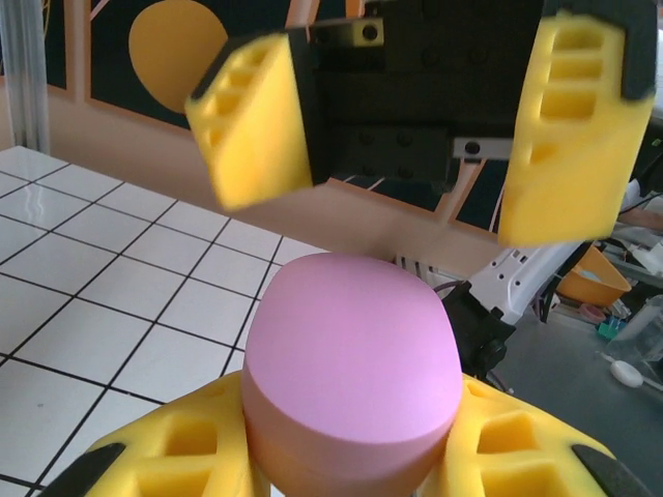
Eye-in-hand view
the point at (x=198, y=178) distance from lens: 78.2 cm
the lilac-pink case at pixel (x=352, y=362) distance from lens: 6.7 cm
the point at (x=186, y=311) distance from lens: 52.5 cm
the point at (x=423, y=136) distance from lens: 16.1 cm
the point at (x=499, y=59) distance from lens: 13.7 cm
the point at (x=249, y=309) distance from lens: 56.5 cm
